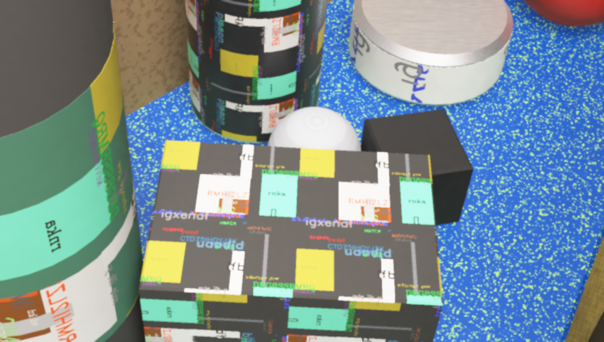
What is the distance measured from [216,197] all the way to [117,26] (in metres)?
0.119

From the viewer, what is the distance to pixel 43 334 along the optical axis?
12.15 inches

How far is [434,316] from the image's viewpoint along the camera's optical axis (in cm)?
33.3

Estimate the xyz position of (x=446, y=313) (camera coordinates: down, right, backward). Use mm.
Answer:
(62, 62, -398)

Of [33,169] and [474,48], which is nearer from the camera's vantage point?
[33,169]

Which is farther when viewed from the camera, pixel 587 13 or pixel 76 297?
pixel 587 13

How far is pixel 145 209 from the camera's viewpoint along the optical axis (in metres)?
0.429

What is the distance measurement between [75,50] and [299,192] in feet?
0.446

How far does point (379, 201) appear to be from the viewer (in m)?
0.358

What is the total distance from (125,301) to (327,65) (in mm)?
214

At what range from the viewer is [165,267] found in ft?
1.087

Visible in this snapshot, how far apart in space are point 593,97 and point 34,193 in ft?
1.098

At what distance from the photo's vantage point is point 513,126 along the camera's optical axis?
18.87 inches

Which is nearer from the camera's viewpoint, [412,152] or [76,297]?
[76,297]

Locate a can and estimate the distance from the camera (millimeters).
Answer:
[430, 47], 464 millimeters

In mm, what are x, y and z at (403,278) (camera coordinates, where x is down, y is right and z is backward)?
(39, 37, -334)

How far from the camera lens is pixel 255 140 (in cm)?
45.4

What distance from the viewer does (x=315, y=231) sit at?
13.63 inches
